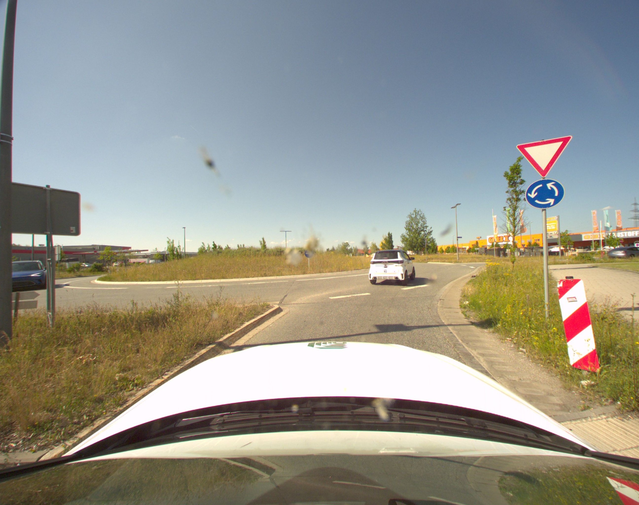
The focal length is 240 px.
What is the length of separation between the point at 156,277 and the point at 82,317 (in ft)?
37.1

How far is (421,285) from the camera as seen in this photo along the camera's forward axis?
941cm

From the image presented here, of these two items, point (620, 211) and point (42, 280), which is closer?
point (42, 280)

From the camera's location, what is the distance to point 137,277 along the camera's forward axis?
50.8ft

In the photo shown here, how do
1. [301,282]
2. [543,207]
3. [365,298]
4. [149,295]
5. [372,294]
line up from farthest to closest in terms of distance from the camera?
[301,282], [149,295], [372,294], [365,298], [543,207]

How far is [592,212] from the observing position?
50.5 m

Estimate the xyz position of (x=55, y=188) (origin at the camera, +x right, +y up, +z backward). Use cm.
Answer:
(-532, 122, -474)

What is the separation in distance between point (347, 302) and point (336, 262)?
12.4 meters

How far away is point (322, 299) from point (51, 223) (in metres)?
6.24

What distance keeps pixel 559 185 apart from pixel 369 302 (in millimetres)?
4726

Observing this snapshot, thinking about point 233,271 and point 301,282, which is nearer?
point 301,282

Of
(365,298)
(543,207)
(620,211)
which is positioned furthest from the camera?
(620,211)

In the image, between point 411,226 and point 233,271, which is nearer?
point 233,271

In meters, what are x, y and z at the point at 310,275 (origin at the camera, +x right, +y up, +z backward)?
(-0.83, -1.42, -14.31)

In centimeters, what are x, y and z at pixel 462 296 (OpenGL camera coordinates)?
(411, -133, -707)

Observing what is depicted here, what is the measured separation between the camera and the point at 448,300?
677cm

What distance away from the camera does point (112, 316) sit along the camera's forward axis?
4.18 metres

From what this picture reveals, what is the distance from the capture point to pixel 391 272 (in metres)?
9.48

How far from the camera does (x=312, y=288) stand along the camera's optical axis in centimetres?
960

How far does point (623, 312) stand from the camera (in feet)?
16.2

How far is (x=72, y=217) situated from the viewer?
193 inches

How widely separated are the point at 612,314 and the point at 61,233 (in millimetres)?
11202

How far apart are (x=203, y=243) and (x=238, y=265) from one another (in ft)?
172
